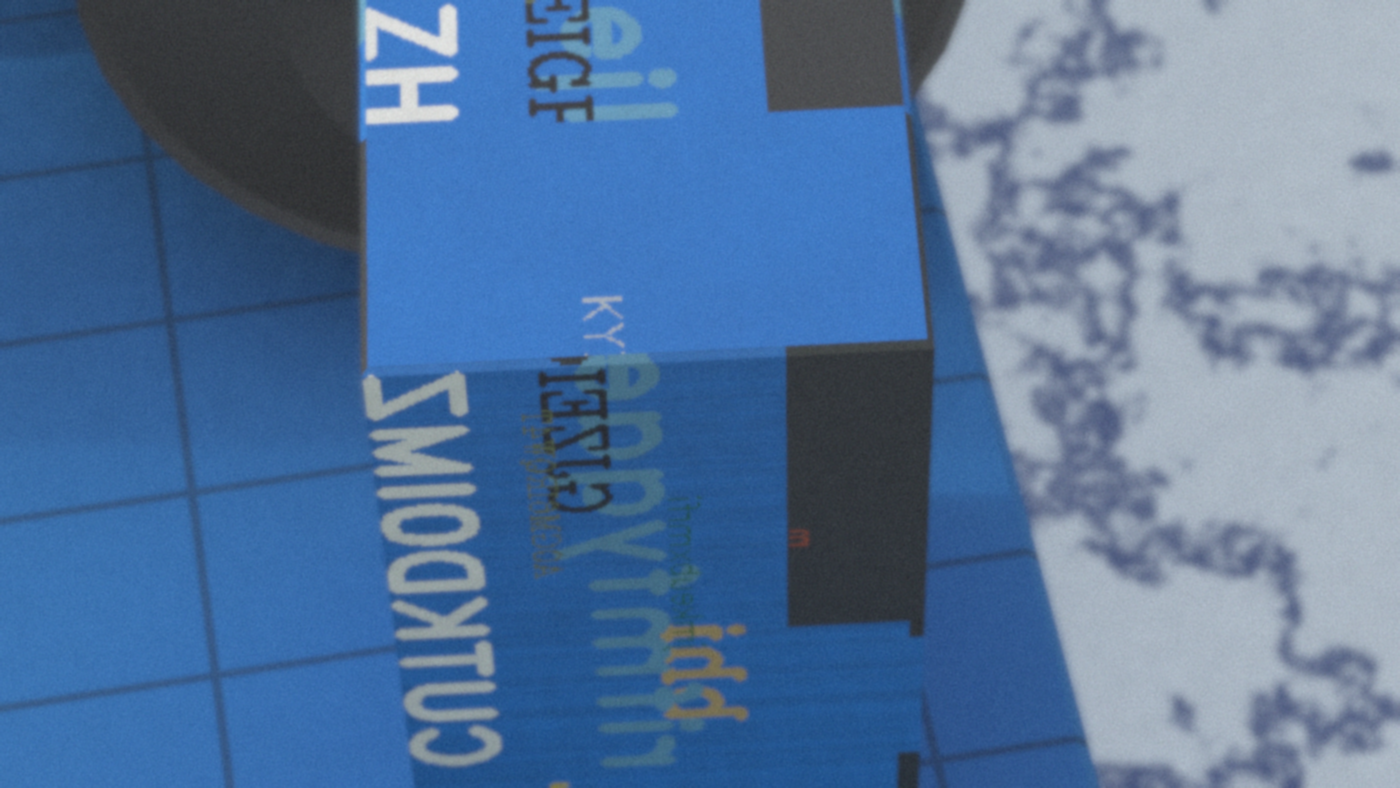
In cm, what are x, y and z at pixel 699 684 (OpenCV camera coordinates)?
(0.0, 3.5, 53.8)

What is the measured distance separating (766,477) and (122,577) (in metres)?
0.19

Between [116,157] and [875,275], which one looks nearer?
[875,275]

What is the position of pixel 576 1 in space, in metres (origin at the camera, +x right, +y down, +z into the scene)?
(-0.014, -0.045, 0.518)

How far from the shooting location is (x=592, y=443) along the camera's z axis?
49.8cm

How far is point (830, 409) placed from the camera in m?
0.49

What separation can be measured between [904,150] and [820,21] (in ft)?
0.07

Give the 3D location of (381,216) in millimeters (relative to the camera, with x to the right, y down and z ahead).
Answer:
(-35, -20, 499)

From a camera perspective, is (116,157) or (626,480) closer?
(626,480)

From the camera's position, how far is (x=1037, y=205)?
5.508 feet

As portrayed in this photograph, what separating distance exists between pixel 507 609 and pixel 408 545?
17 millimetres

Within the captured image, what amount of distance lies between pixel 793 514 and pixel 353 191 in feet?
0.65

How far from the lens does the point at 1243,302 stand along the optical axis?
5.412 feet

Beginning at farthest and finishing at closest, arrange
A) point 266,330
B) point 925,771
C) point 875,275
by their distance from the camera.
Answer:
point 266,330
point 925,771
point 875,275

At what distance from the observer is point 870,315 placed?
49.0cm

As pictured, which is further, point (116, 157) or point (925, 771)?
point (116, 157)

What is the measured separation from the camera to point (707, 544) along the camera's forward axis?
515 mm

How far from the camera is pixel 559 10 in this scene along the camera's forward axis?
51.7 cm

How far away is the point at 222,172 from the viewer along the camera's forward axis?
2.245 feet

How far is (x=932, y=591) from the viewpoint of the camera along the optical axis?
66.2 cm

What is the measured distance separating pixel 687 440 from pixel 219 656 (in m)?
0.18

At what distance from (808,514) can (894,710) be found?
0.04 m

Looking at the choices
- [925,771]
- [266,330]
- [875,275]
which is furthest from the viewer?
[266,330]
